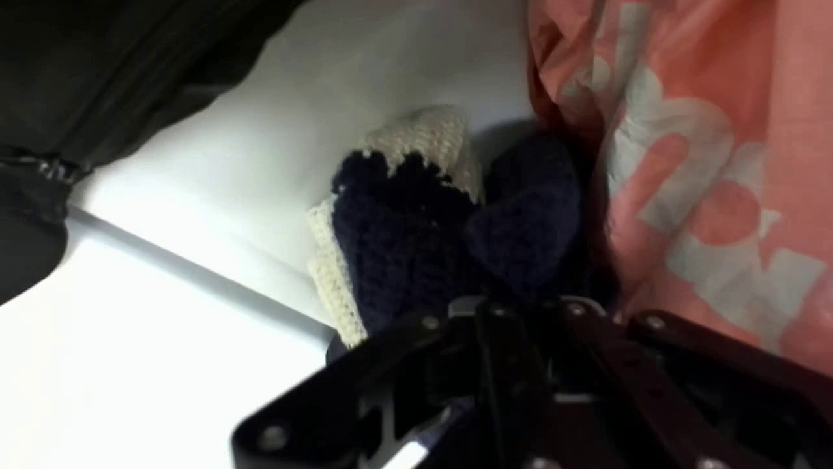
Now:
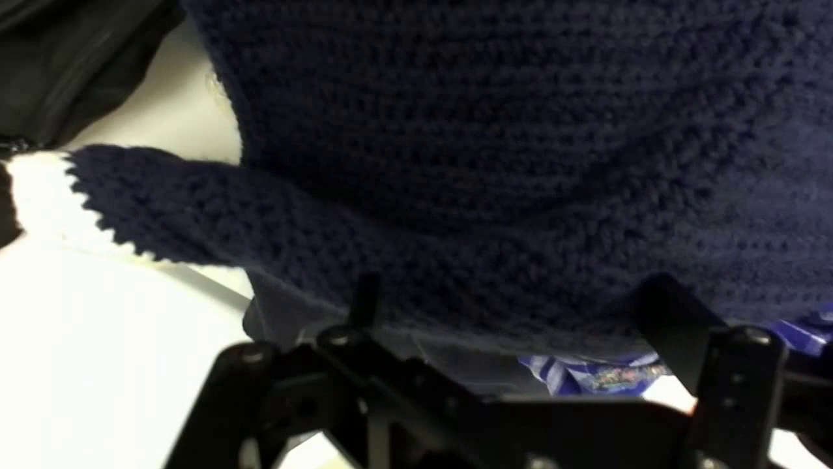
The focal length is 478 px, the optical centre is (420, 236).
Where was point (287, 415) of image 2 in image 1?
on the gripper
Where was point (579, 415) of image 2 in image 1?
on the gripper
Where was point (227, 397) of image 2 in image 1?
on the gripper
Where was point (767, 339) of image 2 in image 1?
on the gripper
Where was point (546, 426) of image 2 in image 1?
on the gripper
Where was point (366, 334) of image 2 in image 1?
on the gripper
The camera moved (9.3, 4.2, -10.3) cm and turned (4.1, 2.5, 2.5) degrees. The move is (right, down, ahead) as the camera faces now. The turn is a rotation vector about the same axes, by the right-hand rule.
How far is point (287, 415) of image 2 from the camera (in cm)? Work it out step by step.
In image 1: it moves with the camera, so can't triangulate
Depth by eye ~ 11.1 cm
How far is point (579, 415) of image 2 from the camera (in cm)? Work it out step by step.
In image 1: it moves with the camera, so can't triangulate
Depth by eye ~ 9.1 cm
